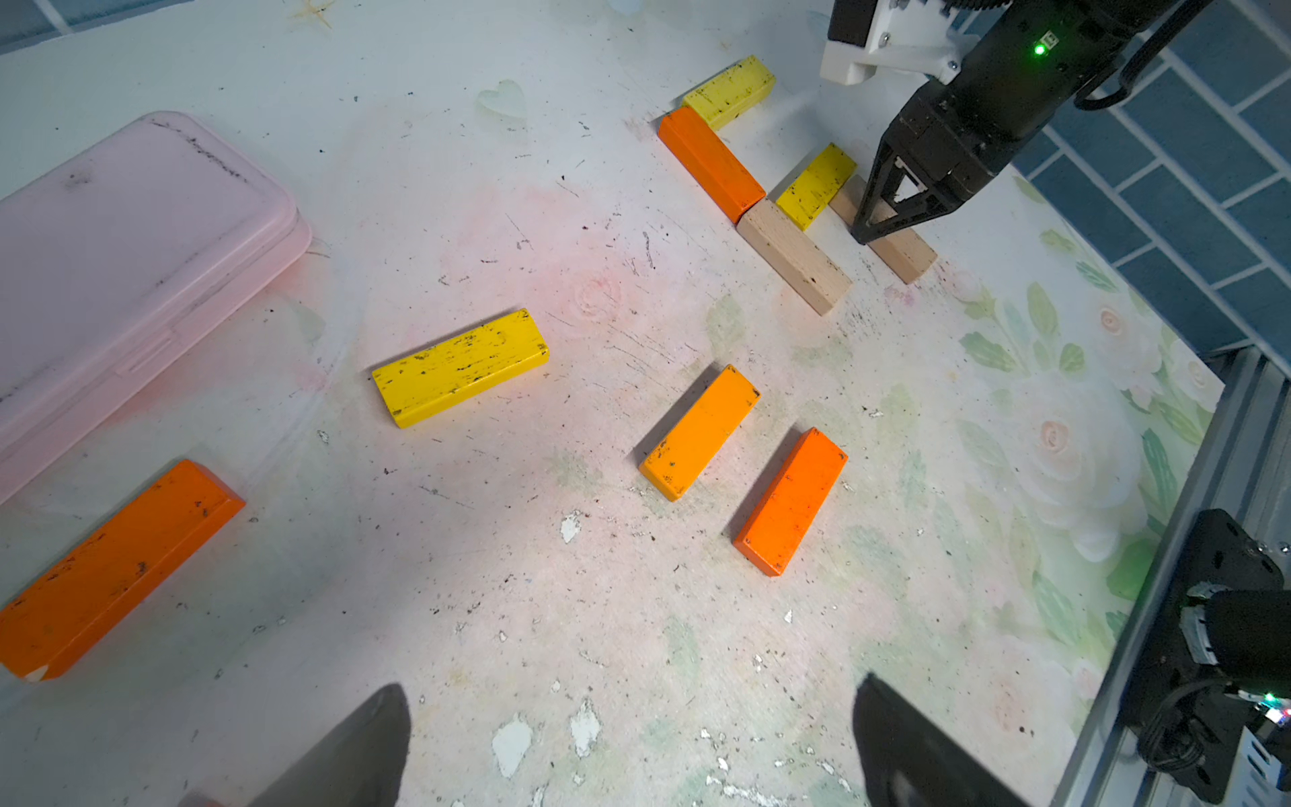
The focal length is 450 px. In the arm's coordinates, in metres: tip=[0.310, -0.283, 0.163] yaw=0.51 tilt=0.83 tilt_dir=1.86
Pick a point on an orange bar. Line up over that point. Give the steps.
Orange bar: at (692, 141)
Going straight down, the gripper lands at: (564, 635)
Offset right in the picture ≈ 0.075 m
Offset up in the picture ≈ 0.303 m
Picture right, in the arm's axes = (cos(yaw), sin(yaw)) = (cos(0.51), sin(0.51)) = (0.873, 0.488)
Picture up, in the arm's axes = (-sin(yaw), cos(yaw)) = (-0.488, 0.873)
Move = offset right × picture right + offset up × picture up = 0.075 × (0.873, 0.488) + 0.303 × (-0.488, 0.873) = (-0.082, 0.301) m
Target = tip + move = (0.310, -0.283) + (-0.082, 0.301) = (0.228, 0.018) m
Distance to move = √((-0.082)² + 0.301²) = 0.312 m
Already lined up (within 0.02 m)? 0.312 ≥ 0.02, so no
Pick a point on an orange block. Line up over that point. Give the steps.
Orange block: at (101, 581)
Going straight down, the gripper lands at: (564, 635)
Offset right in the picture ≈ -0.195 m
Offset up in the picture ≈ 0.024 m
Picture right, in the arm's axes = (cos(yaw), sin(yaw)) = (cos(0.51), sin(0.51)) = (0.873, 0.488)
Picture up, in the arm's axes = (-sin(yaw), cos(yaw)) = (-0.488, 0.873)
Move = offset right × picture right + offset up × picture up = -0.195 × (0.873, 0.488) + 0.024 × (-0.488, 0.873) = (-0.182, -0.074) m
Target = tip + move = (0.310, -0.283) + (-0.182, -0.074) = (0.128, -0.357) m
Distance to move = √((-0.182)² + (-0.074)²) = 0.196 m
Already lined up (within 0.02 m)? 0.196 ≥ 0.02, so no
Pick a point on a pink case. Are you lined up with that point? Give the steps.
Pink case: at (154, 231)
Going straight down, the gripper lands at: (564, 635)
Offset right in the picture ≈ -0.203 m
Offset up in the picture ≈ 0.172 m
Picture right, in the arm's axes = (cos(yaw), sin(yaw)) = (cos(0.51), sin(0.51)) = (0.873, 0.488)
Picture up, in the arm's axes = (-sin(yaw), cos(yaw)) = (-0.488, 0.873)
Move = offset right × picture right + offset up × picture up = -0.203 × (0.873, 0.488) + 0.172 × (-0.488, 0.873) = (-0.261, 0.051) m
Target = tip + move = (0.310, -0.283) + (-0.261, 0.051) = (0.049, -0.232) m
Distance to move = √((-0.261)² + 0.051²) = 0.266 m
Lined up (within 0.02 m)? 0.266 ≥ 0.02, so no
